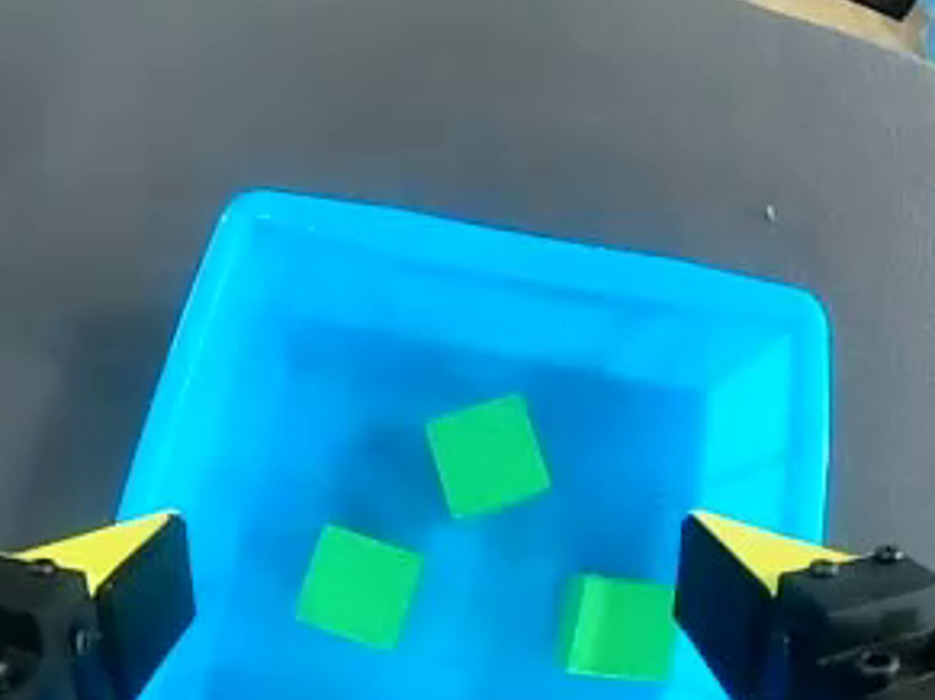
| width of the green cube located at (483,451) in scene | 2.9cm |
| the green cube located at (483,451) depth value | 18.7cm |
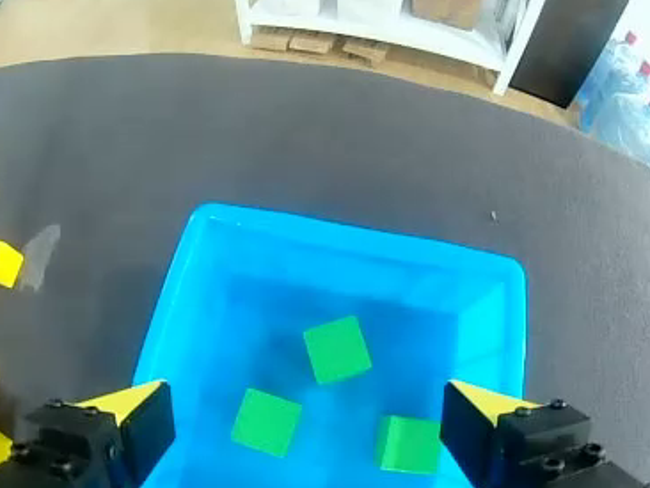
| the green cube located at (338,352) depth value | 18.6cm |
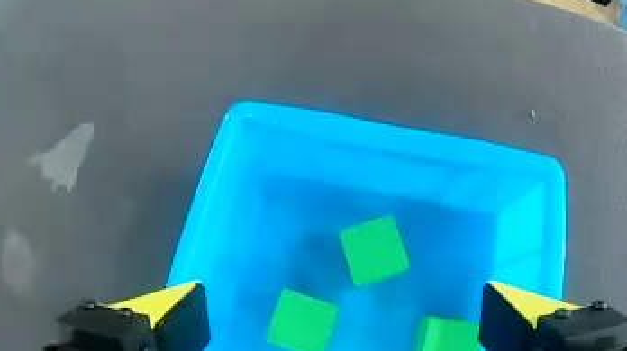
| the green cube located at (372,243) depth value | 18.8cm |
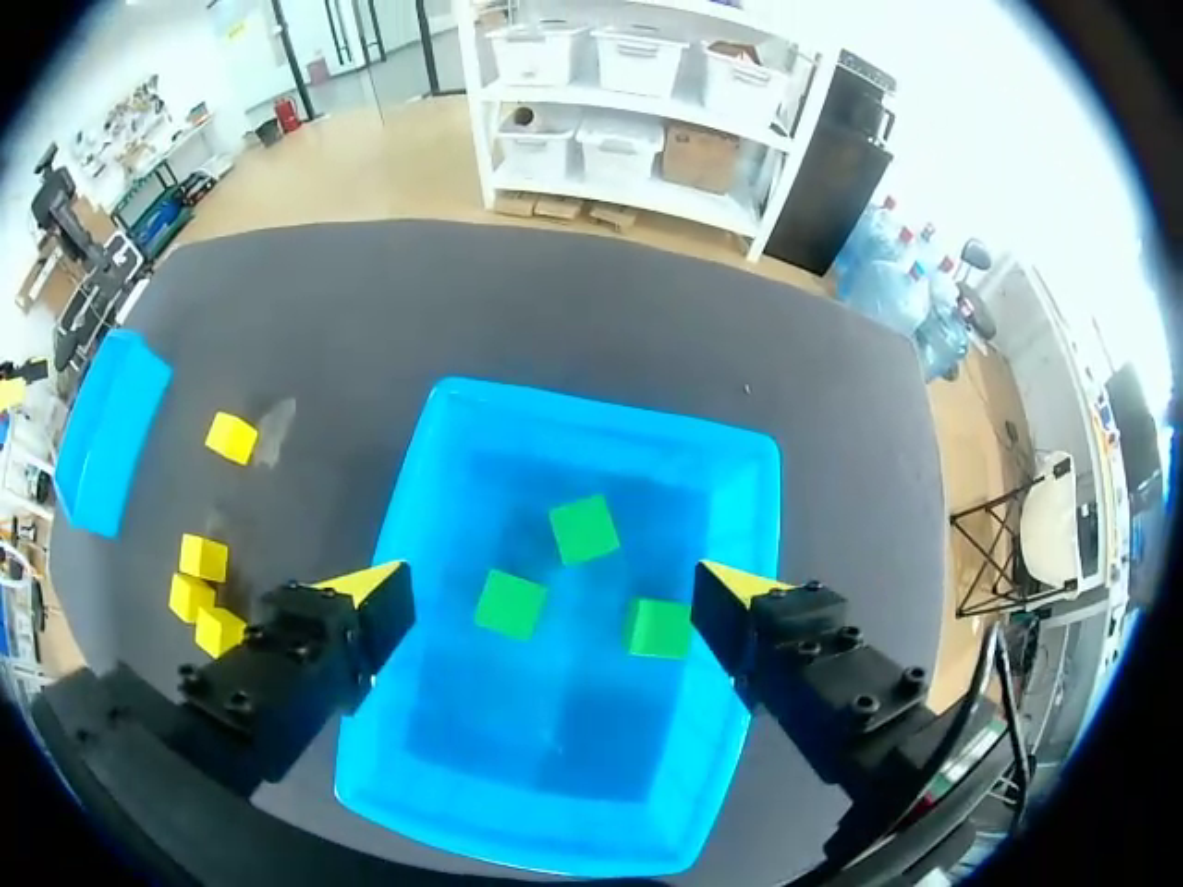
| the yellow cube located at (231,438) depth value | 21.7cm |
